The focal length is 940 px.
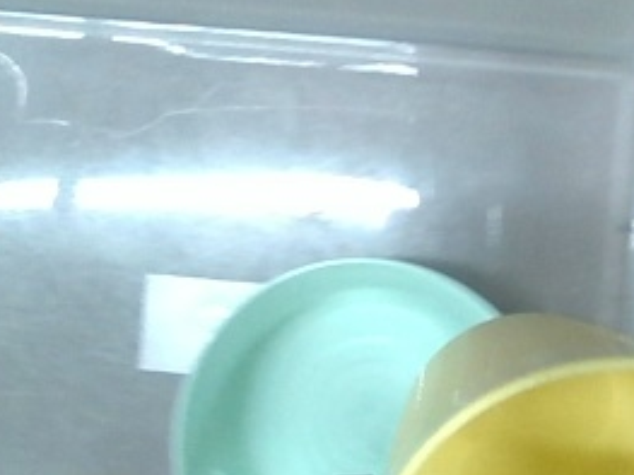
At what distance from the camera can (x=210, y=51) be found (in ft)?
1.144

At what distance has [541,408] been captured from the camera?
0.692 feet

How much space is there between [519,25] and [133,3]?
5.29 inches

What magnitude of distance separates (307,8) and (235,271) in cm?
9.9

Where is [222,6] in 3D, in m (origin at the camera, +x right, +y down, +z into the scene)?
(-0.031, -0.079, 0.325)

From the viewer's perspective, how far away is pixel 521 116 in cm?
33.1

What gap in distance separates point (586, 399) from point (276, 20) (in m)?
0.185

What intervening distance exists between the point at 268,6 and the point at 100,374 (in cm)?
14.9

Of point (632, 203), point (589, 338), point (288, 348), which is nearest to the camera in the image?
point (589, 338)

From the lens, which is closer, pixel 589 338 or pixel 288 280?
pixel 589 338

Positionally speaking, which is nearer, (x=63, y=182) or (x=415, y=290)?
(x=415, y=290)

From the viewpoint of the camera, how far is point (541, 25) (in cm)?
29.7

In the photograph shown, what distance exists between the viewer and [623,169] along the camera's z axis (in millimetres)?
326

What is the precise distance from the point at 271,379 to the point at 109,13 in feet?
0.476

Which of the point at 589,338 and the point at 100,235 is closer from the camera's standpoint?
the point at 589,338

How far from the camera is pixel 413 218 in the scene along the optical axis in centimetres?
33.9

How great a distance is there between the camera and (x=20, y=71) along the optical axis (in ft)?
1.181

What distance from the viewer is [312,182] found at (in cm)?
34.4

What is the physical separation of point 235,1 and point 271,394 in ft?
0.460

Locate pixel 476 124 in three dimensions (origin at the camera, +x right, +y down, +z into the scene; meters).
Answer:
(0.058, -0.041, 0.334)

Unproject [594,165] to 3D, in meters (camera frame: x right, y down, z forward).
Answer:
(0.100, -0.026, 0.328)

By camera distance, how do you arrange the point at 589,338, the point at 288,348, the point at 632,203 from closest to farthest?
1. the point at 589,338
2. the point at 632,203
3. the point at 288,348

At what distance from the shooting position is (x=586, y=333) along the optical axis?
0.576 ft
